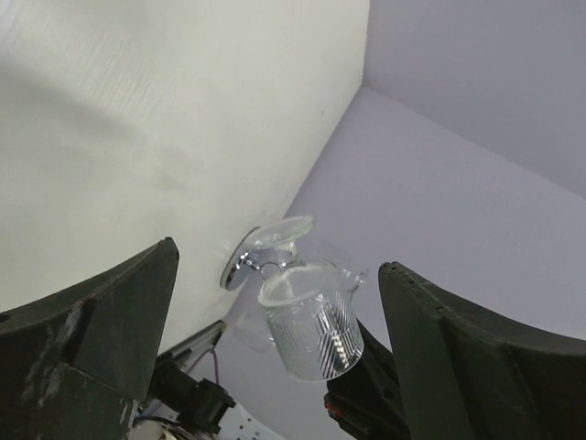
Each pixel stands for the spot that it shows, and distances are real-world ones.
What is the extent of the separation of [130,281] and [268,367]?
36.37 inches

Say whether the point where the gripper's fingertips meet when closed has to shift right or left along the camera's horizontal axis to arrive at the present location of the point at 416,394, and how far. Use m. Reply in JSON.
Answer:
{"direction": "right", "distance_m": 0.042}

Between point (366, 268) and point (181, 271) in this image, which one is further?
point (366, 268)

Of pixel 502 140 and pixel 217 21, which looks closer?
pixel 217 21

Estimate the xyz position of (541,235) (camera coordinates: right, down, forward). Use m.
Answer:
(0.618, 0.027, 0.891)

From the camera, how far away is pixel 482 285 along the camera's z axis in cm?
90.9

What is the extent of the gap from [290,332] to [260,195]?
415mm

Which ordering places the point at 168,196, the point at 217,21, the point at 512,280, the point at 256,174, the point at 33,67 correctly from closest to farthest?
the point at 33,67 → the point at 217,21 → the point at 168,196 → the point at 256,174 → the point at 512,280

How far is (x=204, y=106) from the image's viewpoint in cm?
32.5

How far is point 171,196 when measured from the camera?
14.10 inches

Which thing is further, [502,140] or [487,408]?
[502,140]

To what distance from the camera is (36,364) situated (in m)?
0.063

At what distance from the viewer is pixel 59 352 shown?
69mm

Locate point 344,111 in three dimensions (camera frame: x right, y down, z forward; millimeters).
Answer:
(126, -288, 915)

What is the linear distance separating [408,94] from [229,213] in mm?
583

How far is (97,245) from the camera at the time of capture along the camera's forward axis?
0.291m

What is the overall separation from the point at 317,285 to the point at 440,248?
2.511 feet

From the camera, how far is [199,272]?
22.26 inches

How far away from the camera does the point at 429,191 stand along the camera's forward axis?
93.9cm

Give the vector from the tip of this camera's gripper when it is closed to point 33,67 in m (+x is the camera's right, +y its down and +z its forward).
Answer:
(-0.121, -0.095, 0.023)

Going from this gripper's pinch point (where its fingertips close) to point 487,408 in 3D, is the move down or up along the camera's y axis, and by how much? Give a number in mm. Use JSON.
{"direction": "down", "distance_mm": 17}

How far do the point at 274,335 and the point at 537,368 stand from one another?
8.95 inches

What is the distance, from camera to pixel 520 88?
63.4 centimetres

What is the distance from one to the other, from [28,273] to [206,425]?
483mm

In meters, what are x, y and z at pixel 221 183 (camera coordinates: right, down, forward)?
(-0.094, -0.051, 0.454)

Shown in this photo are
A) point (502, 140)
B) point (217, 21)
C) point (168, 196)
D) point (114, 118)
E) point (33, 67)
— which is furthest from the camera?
point (502, 140)

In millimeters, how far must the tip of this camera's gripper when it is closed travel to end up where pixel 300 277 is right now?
113
